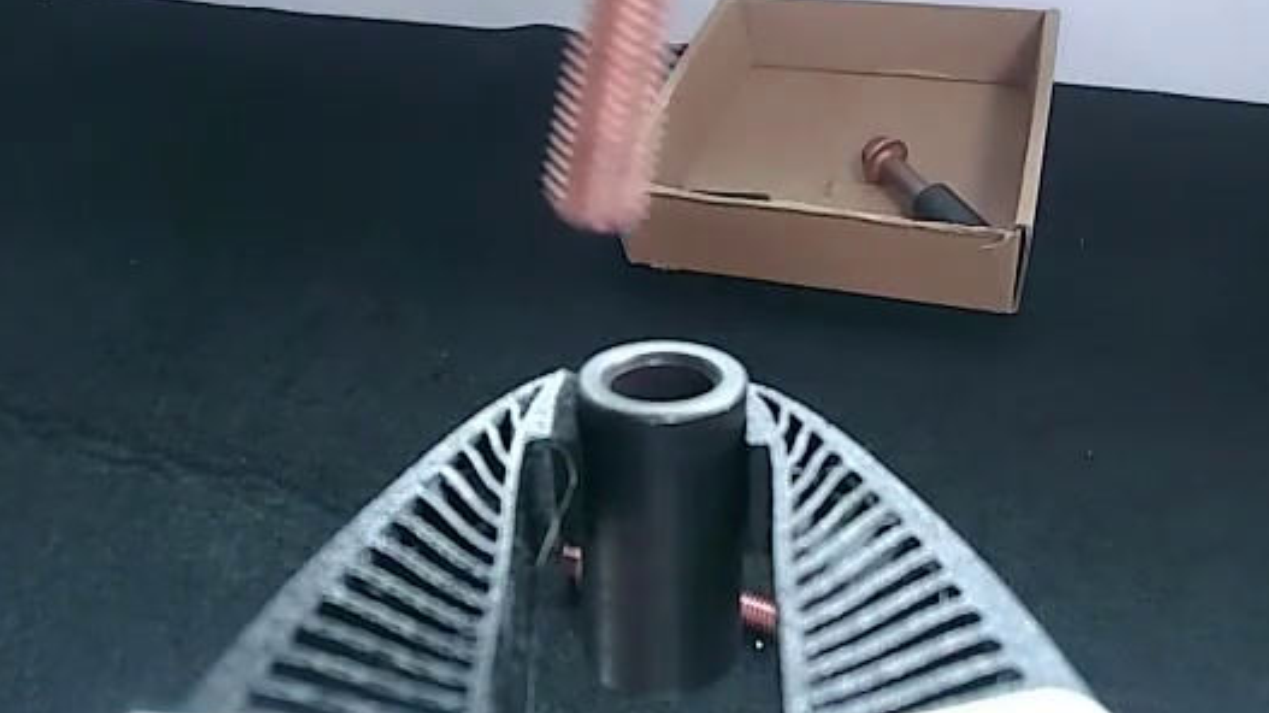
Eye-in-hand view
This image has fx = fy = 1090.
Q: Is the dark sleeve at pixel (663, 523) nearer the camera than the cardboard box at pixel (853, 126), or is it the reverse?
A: The dark sleeve
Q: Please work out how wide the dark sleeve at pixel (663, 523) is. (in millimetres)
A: ~19 millimetres
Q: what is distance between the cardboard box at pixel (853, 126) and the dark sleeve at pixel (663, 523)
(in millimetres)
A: ~397 millimetres
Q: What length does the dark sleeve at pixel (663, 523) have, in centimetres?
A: ~4.2 centimetres
